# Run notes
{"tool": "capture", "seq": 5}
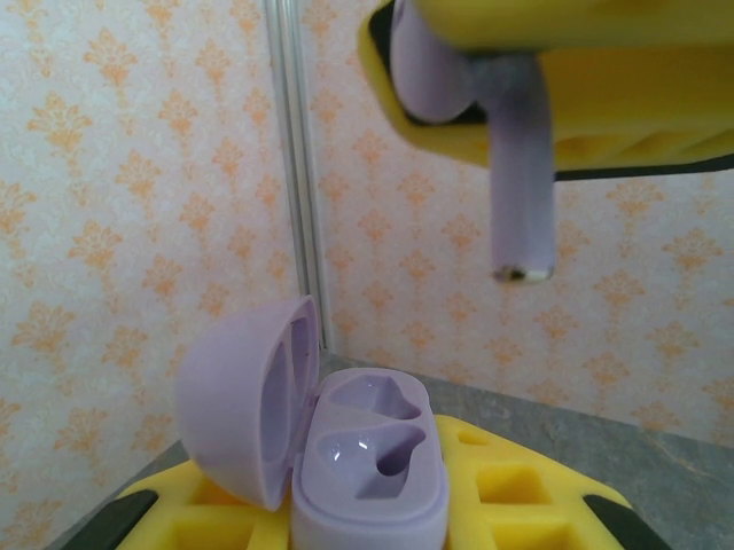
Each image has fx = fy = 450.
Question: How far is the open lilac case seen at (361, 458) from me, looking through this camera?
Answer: 6.4 centimeters.

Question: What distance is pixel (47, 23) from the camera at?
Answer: 41.2 centimeters.

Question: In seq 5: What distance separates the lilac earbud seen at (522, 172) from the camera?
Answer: 4.5 centimeters.

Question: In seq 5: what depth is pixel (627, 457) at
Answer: 52.8 centimeters.

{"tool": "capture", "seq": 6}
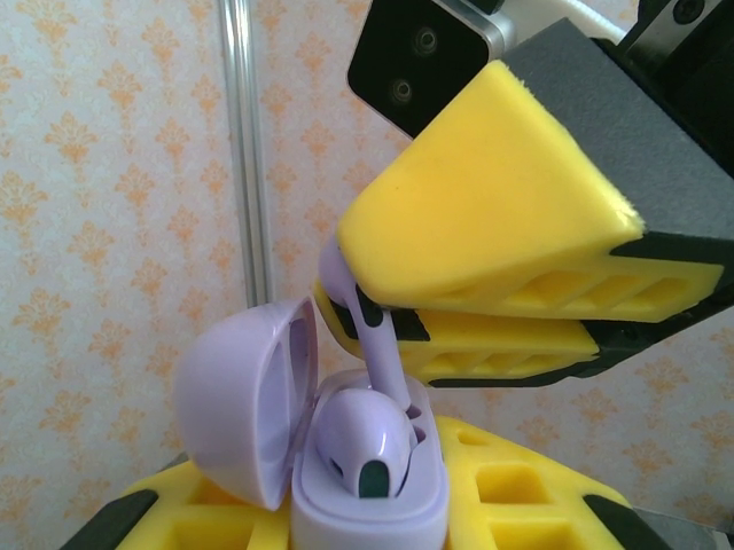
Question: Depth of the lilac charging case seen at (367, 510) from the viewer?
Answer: 5.1 centimeters.

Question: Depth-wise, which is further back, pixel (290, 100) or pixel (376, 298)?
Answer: Pixel (290, 100).

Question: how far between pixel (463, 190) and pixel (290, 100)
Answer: 69.6 centimeters.

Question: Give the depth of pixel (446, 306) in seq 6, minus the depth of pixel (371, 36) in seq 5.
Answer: 2.1 centimeters.

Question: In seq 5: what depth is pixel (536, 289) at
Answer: 64.2 centimeters.

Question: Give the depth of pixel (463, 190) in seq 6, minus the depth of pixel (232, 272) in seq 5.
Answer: -59.7 centimeters.

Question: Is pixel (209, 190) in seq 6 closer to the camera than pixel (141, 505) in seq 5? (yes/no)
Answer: No.

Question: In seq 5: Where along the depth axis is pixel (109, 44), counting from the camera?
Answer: 46.2 centimeters.

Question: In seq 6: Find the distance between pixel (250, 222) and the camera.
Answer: 75.8 centimeters.

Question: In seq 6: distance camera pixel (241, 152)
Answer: 72.6 centimeters.

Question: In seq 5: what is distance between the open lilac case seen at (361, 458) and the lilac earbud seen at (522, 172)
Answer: 4.4 centimeters.

